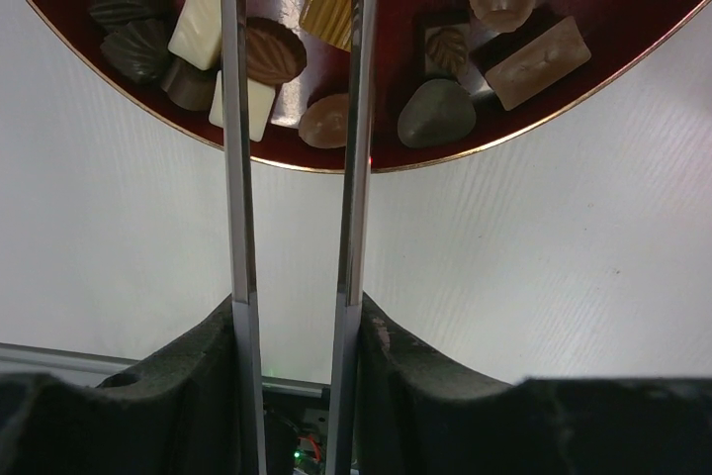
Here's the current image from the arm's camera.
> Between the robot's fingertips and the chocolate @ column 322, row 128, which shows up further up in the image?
In the image, the chocolate @ column 322, row 128 appears further up.
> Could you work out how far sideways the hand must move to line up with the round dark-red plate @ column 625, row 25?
Laterally, the round dark-red plate @ column 625, row 25 lies away from the gripper tips by 12.8 centimetres to the right.
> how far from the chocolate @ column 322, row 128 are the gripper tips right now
From the end effector fingertips to the chocolate @ column 322, row 128 it is 8.8 centimetres.
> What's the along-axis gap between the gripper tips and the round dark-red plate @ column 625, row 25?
Moving straight along its axis, the tool tip reaches the level of the round dark-red plate @ column 625, row 25 after 8.8 centimetres.
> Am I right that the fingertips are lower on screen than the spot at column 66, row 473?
No.
